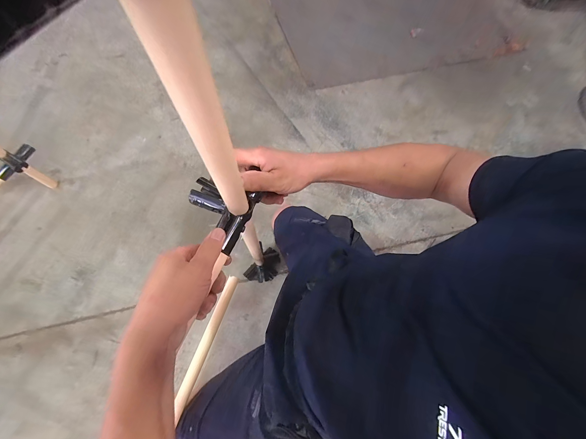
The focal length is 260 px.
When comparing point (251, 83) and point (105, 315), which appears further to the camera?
point (251, 83)

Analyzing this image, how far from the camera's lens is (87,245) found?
0.897 meters

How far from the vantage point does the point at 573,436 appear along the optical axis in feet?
0.438

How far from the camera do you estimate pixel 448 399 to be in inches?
7.13

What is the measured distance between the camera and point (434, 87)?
49.87 inches

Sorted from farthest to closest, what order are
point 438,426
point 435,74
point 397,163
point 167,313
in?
point 435,74 → point 397,163 → point 167,313 → point 438,426

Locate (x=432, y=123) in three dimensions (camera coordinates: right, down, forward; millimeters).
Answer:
(629, -433, 1167)

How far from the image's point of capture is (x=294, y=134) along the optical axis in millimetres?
1095

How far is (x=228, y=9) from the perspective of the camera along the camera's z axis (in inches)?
55.68

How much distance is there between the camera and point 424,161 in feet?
1.341

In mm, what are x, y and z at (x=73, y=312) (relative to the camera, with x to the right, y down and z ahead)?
(-692, 293, 818)

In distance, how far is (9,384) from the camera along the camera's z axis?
2.457ft

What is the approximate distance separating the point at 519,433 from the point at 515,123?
1.581m

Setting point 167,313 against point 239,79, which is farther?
point 239,79

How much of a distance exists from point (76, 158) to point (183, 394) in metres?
1.050

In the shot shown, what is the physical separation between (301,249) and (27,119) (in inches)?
47.87

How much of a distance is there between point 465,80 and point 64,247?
1.900 m

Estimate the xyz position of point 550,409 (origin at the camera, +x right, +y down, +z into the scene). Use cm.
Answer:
(14.3, 10.6, 14.4)

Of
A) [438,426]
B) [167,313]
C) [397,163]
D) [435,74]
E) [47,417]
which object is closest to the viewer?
[438,426]

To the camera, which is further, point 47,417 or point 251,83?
point 251,83

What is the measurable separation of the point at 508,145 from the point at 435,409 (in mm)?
1507

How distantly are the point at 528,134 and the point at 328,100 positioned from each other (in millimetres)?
979

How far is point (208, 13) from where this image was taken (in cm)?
146.7
